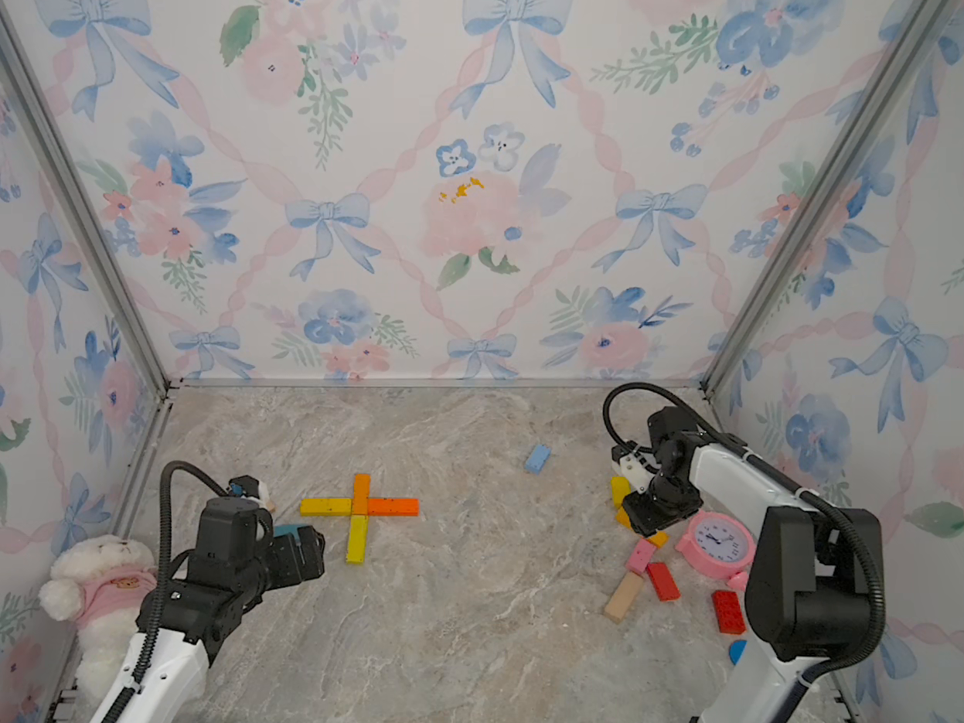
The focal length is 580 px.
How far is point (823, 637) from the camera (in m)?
0.51
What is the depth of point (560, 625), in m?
0.90
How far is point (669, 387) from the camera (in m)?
1.24
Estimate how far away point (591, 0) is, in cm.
75.8
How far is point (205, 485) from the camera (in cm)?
68.7
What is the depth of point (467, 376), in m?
1.26
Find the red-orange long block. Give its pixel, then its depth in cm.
(376, 506), 102.2 cm
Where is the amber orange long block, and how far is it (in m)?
(363, 492), 1.048 m
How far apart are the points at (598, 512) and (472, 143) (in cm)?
65.1
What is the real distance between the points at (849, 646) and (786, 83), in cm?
76.5
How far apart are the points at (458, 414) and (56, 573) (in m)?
0.75
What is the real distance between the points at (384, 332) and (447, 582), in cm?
51.8
